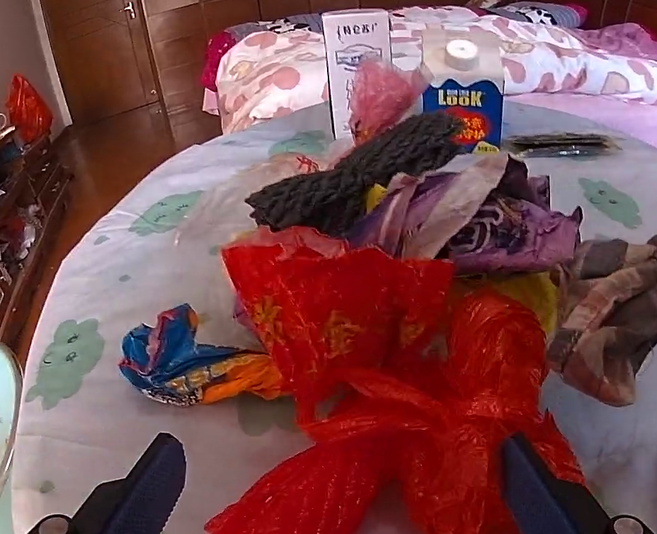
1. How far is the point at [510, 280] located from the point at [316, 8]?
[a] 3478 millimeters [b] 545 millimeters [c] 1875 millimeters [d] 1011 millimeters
a
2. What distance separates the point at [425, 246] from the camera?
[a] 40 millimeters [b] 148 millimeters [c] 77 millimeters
b
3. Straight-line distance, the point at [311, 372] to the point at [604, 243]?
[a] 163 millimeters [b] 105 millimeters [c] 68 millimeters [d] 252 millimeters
b
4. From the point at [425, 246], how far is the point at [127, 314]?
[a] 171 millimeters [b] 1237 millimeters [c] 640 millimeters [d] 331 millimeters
a
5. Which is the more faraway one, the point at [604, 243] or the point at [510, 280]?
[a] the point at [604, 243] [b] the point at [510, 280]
b
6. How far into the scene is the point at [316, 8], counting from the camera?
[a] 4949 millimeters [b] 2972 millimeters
b
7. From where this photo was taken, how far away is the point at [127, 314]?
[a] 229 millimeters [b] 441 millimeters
a
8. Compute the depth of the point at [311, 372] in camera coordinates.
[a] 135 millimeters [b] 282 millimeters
a
